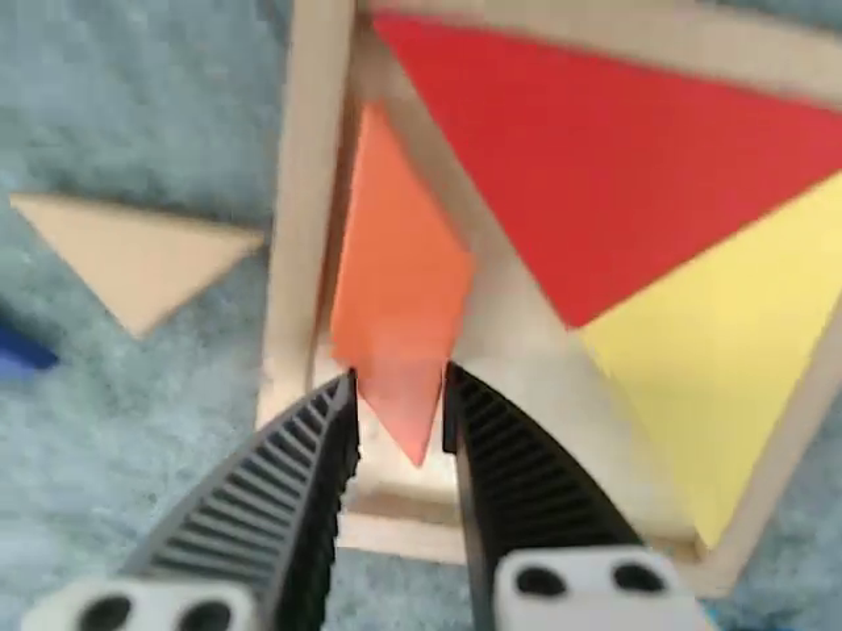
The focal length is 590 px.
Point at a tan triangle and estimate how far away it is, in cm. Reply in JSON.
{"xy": [145, 259], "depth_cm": 11.9}
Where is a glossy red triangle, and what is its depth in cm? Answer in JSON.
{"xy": [615, 167], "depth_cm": 11.3}
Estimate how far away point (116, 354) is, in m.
0.136
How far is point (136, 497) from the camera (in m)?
0.151
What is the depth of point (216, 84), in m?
0.115
